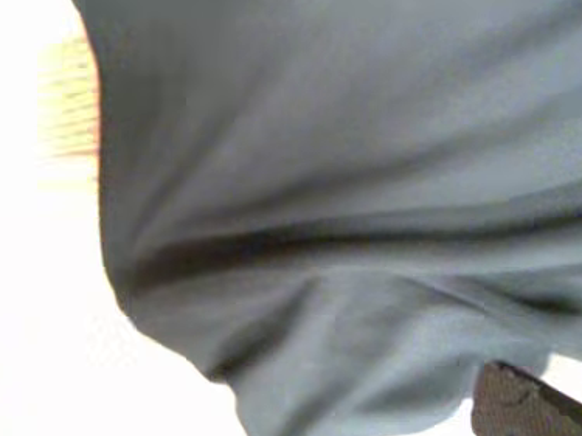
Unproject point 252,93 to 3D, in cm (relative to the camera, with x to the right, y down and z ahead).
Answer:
(-1.5, -4.7, 19.0)

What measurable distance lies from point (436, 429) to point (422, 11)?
0.205 metres

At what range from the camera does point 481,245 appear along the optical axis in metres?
0.224

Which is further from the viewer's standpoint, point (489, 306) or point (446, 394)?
point (446, 394)

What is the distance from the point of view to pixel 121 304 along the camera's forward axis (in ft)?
0.753

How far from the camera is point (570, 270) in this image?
0.232m

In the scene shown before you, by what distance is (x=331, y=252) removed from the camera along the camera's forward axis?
222 millimetres

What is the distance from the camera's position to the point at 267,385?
255 millimetres

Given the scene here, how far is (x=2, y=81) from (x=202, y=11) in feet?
0.270

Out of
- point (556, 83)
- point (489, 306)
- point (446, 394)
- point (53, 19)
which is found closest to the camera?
point (53, 19)

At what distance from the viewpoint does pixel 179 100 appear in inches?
7.45

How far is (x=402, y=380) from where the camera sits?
0.842ft

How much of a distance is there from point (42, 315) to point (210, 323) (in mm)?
80

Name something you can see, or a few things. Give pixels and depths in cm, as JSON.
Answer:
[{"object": "shirt", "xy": [407, 152], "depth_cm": 20.4}]

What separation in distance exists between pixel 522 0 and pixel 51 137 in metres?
0.182

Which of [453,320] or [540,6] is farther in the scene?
[453,320]

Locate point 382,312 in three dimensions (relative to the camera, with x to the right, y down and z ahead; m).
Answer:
(0.041, 0.043, 0.238)

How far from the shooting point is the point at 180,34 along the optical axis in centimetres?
17.9
